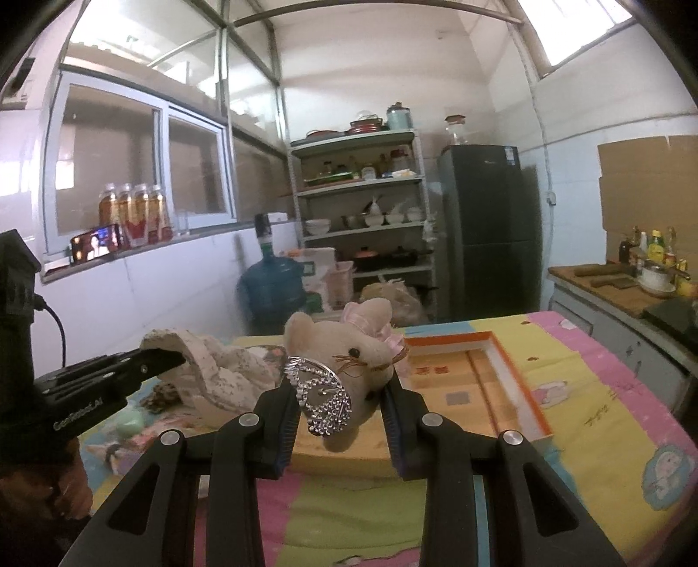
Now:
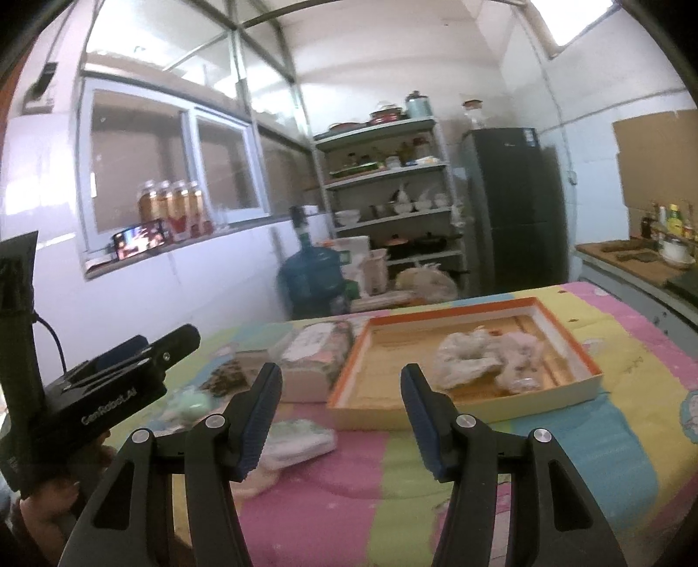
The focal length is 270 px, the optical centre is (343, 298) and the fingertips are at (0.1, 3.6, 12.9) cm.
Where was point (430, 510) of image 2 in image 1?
[332, 563]
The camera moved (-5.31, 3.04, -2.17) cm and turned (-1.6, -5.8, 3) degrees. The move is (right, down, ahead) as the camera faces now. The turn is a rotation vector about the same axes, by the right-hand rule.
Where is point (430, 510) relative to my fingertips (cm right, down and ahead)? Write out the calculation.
Match in image 1: (332, 563)
Lens distortion: too large to triangulate
Depth by eye ≈ 15.2 cm
Right of the camera ≈ 6.8 cm
Down from the camera ≈ 16.4 cm
From the fingertips = (right, down, depth) - fingertips = (6.8, 16.4, 15.2) - (0.1, 3.6, 12.9) = (6.7, 12.8, 2.3) cm
Between the fingers? no
